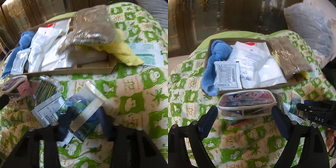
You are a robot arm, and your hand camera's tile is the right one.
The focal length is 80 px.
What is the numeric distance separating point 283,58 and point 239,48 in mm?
141

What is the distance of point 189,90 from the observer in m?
0.159

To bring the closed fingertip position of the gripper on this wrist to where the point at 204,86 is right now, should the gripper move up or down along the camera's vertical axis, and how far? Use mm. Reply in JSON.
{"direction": "up", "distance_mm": 32}

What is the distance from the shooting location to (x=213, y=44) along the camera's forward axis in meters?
0.199

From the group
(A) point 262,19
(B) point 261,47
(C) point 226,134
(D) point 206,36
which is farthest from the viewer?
(D) point 206,36

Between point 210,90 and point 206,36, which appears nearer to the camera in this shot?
point 210,90

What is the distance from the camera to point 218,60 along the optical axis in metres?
0.200

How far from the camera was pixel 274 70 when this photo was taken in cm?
22.7

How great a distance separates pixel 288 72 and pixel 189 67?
0.993 ft

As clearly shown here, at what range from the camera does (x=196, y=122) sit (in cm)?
6.3

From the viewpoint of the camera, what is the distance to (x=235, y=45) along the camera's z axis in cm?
23.0

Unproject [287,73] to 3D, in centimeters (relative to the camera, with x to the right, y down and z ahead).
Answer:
(10.0, -2.9, 20.7)

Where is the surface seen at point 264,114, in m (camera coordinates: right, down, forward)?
(0.021, 0.053, 0.130)

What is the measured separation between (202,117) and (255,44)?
250 mm

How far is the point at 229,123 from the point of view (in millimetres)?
143

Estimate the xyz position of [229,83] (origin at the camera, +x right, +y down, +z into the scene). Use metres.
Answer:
(-0.051, -0.002, 0.179)

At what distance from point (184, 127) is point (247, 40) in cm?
29.9

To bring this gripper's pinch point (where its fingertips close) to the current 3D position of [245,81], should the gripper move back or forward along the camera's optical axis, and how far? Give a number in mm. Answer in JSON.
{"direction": "forward", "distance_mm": 69}

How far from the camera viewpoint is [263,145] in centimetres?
12.3

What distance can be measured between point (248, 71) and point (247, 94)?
3.12 inches

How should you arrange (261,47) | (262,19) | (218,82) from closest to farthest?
1. (218,82)
2. (261,47)
3. (262,19)

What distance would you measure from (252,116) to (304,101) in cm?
18.1

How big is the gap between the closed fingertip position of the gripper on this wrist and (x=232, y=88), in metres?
0.062

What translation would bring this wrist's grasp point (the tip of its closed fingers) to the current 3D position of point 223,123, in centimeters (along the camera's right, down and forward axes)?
(-4.4, 4.5, 0.9)

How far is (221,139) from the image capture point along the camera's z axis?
11.4 centimetres

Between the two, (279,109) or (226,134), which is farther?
(226,134)

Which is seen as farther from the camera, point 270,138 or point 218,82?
point 218,82
